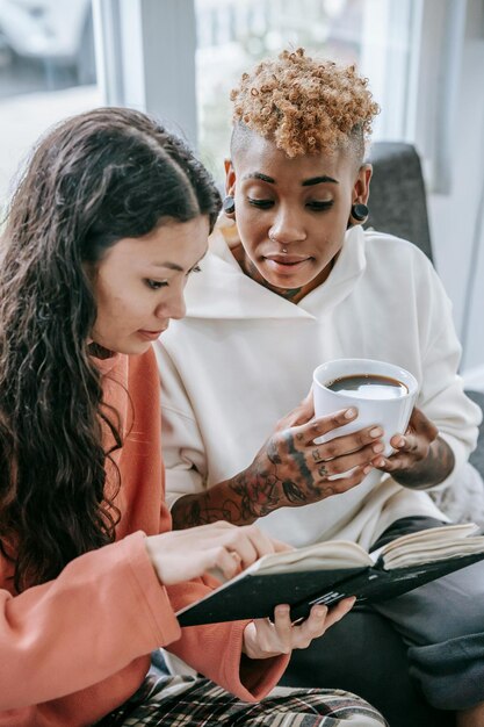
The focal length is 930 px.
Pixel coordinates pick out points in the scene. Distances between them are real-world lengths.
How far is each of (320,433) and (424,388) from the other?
50 centimetres

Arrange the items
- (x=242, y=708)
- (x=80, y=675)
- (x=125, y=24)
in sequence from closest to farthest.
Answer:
(x=80, y=675)
(x=242, y=708)
(x=125, y=24)

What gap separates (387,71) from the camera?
2.55 m

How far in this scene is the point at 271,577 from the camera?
90cm

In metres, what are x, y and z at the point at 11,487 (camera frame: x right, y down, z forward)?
(-0.26, 0.14, 1.05)

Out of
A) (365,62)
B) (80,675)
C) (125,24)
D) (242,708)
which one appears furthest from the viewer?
(365,62)

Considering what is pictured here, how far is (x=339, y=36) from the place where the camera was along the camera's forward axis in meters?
2.43

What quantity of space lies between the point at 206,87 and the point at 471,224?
1010mm

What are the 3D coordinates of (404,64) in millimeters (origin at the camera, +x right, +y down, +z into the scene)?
(445, -818, 2533)

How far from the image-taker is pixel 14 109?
180 centimetres

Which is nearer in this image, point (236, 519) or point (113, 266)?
point (113, 266)

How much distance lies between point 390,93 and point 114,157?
70.0 inches

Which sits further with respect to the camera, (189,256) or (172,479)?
(172,479)

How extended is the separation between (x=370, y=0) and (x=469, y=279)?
33.9 inches

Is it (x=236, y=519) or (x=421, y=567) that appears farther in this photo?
(x=236, y=519)

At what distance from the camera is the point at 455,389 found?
1582 millimetres

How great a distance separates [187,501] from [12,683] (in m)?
0.48

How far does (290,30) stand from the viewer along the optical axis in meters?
2.30

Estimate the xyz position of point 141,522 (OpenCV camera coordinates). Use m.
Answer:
(-0.13, 0.21, 1.23)

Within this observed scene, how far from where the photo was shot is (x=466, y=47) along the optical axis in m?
2.46

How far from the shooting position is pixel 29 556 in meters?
1.08

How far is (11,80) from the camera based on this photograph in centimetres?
178

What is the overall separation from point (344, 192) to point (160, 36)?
76 cm
